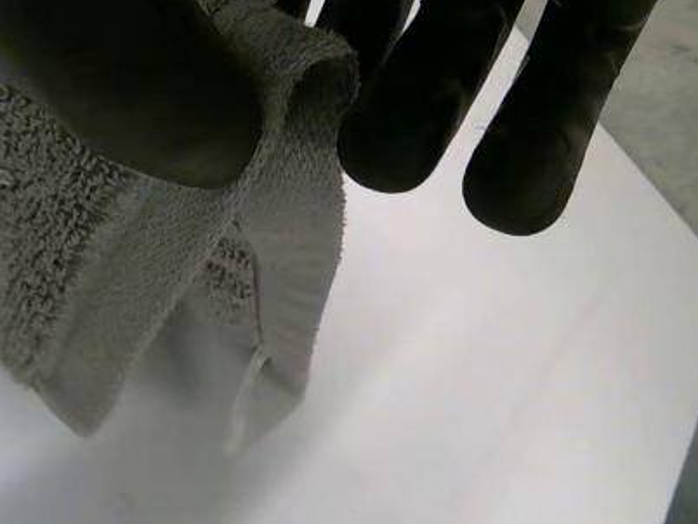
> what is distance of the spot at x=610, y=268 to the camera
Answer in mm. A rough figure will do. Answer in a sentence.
The spot at x=610, y=268 sits about 605 mm away.
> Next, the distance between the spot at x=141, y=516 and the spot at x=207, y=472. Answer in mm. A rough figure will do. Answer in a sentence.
The distance is about 36 mm.
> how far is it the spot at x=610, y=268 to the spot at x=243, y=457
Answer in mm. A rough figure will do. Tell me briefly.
Looks like 400 mm.
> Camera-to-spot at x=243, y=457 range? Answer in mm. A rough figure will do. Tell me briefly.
327 mm or so.
